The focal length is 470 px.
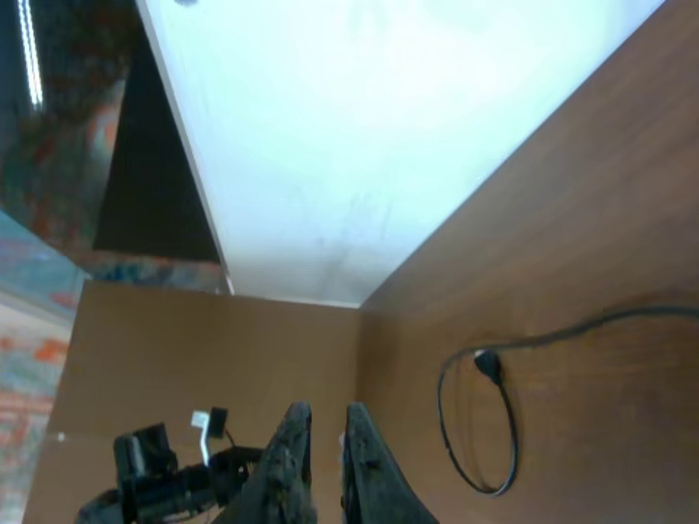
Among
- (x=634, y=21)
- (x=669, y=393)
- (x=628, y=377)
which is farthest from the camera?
(x=634, y=21)

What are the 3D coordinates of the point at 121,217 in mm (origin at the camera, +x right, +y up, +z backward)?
(-509, 99, -1021)

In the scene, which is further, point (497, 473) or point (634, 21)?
point (497, 473)

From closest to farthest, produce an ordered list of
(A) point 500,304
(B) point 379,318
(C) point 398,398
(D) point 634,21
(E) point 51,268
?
1. (D) point 634,21
2. (A) point 500,304
3. (C) point 398,398
4. (B) point 379,318
5. (E) point 51,268

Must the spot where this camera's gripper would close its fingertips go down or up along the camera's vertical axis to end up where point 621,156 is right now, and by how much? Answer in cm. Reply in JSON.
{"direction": "up", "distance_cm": 11.4}

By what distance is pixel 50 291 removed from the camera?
1.703 m

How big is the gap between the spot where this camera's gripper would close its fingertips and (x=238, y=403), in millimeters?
1195

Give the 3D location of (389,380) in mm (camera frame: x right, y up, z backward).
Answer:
(78, -237, -951)

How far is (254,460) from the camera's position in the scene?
63.8 cm

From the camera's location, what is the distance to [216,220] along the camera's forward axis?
2.597 ft

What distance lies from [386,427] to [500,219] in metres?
0.542

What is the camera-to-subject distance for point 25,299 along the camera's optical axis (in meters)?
1.811

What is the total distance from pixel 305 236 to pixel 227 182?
0.740 ft

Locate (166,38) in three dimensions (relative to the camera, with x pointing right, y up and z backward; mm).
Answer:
(-156, 191, -391)

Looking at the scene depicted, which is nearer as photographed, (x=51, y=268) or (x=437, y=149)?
(x=437, y=149)

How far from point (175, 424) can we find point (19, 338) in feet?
6.654

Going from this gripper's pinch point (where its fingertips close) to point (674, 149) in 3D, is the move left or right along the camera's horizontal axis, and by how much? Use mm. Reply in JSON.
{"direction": "right", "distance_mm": 217}

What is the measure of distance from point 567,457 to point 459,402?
8.64 inches

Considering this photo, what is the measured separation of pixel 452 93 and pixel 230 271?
2.476 ft

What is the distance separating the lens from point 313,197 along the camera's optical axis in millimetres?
688

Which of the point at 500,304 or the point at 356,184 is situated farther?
the point at 356,184

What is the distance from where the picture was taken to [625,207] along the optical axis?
0.356 metres

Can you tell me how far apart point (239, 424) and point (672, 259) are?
3.576ft

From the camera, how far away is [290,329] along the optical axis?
1298mm

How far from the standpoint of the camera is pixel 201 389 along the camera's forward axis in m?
1.197

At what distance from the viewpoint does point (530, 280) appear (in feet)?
1.551

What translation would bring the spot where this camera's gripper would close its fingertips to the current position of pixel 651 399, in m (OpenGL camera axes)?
(0.198, -0.053, -0.216)
